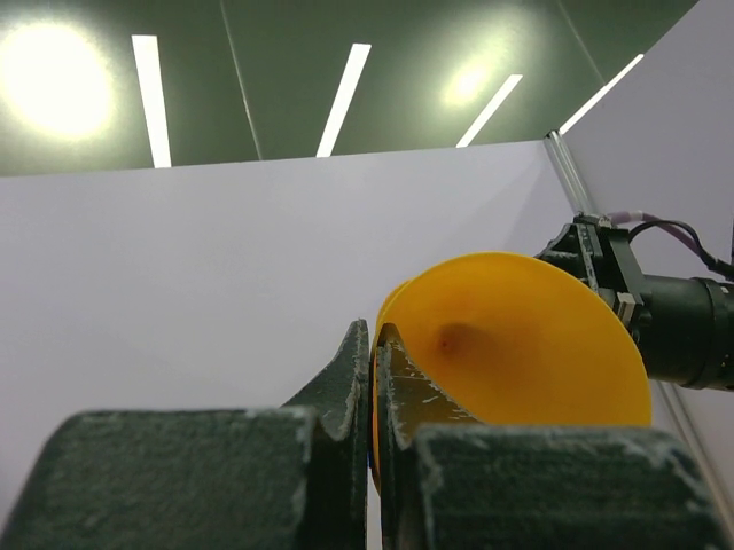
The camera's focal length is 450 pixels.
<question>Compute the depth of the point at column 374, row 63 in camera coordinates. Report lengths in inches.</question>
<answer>104.8 in</answer>
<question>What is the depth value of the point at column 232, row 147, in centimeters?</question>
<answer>252.0 cm</answer>
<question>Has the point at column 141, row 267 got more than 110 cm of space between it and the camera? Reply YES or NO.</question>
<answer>NO</answer>
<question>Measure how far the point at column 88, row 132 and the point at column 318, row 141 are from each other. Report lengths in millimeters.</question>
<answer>1179 mm</answer>
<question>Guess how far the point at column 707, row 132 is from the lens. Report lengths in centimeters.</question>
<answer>77.4 cm</answer>
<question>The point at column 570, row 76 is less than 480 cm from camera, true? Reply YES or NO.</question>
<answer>YES</answer>
